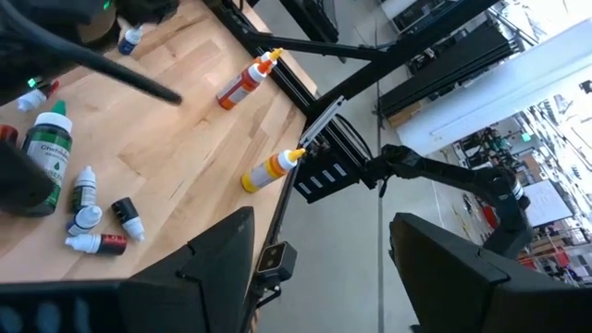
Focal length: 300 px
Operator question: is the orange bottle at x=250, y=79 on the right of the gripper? Nope.
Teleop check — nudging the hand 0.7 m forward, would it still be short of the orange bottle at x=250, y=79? Nope.
